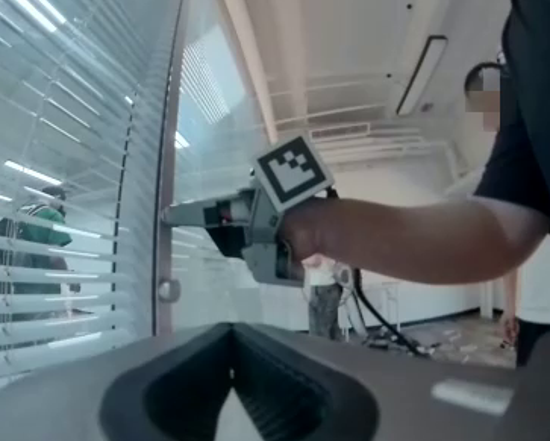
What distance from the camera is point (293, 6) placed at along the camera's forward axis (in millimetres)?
1680

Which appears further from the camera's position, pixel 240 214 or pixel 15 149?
pixel 240 214

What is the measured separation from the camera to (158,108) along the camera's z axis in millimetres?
277

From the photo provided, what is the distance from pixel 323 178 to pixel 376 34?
2832 mm

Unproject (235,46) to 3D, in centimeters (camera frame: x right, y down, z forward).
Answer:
(-16.4, -92.1, 101.4)

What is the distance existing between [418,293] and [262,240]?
11.368 ft

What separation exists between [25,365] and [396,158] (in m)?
3.98

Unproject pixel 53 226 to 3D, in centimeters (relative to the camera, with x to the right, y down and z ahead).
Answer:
(-18.3, 0.7, 13.5)

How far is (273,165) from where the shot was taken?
22.3 cm

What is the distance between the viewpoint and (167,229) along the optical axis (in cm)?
25.5

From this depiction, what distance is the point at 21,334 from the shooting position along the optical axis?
0.305ft

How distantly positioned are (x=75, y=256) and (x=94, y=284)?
0.118 ft

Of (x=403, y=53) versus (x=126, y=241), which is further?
(x=403, y=53)

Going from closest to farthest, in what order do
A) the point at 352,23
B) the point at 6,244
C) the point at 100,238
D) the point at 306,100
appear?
the point at 6,244 < the point at 100,238 < the point at 352,23 < the point at 306,100

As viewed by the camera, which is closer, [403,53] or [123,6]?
[123,6]

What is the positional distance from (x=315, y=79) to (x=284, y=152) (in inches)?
115.22

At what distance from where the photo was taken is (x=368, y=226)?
24.2cm

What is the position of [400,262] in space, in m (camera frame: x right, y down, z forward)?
(0.138, 0.046, 0.245)

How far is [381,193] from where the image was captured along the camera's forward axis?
10.720 ft

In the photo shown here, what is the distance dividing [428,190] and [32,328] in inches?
157.35

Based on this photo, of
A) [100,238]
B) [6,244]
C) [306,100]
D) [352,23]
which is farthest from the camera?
[306,100]

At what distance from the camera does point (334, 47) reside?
7.111 ft

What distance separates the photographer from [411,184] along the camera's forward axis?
3.26 meters
